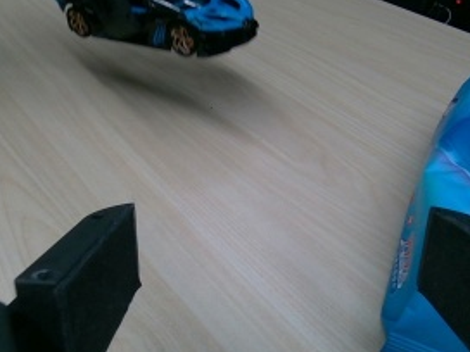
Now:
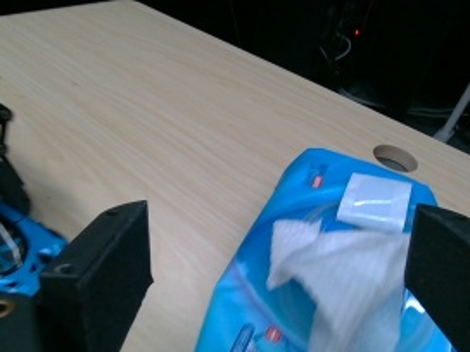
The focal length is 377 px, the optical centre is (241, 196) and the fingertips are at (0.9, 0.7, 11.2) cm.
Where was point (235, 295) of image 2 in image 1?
[454, 177]
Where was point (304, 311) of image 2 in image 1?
out of view
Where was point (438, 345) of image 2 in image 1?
out of view
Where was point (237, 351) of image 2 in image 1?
out of view
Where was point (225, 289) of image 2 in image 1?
[438, 172]
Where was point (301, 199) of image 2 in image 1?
out of view
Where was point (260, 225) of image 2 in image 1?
[458, 122]
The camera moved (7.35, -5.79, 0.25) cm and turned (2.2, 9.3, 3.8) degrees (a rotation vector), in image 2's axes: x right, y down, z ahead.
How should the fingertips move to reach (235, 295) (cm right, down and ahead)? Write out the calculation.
Same point in image 1: (454, 177)
Lens distortion: small
Without the rotation = (454, 177) rotated by (-2.2, -9.3, -3.8) degrees = (378, 181)
Disparity in x = 378 - 235 = 143 px
Pixels from centre = 378 - 241 = 137 px
Depth = (focal length * move right - pixels from centre * move ahead) / disparity = (377 * 7.35 - 137 * 0.25) / 143 = (2770.95 - 34.25) / 143 = 2736.7 / 143 = 19.1 cm
Right of the camera = (x - centre x) * depth / focal length = (235 - 241) * 19.1 / 377 = -0.3 cm
Down from the camera = (y - centre y) * depth / focal length = (295 - 196) * 19.1 / 377 = 5.0 cm
From the fingertips = (right, down, depth) - fingertips = (-0.3, 5.0, 19.1) - (0.9, 0.7, 11.2) = (-1.2, 4.3, 7.9) cm
Between the fingers? no
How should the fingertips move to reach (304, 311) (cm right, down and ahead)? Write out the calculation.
Same point in image 1: out of view, so can't triangulate
Estimated depth: about 18.2 cm
Right of the camera = (x - centre x) * depth / focal length = (304 - 241) * 18.2 / 377 = 3.0 cm
Down from the camera = (y - centre y) * depth / focal length = (311 - 196) * 18.2 / 377 = 5.6 cm
From the fingertips = (right, down, depth) - fingertips = (3.0, 5.6, 18.2) - (0.9, 0.7, 11.2) = (2.1, 4.9, 7.0) cm
Between the fingers? no
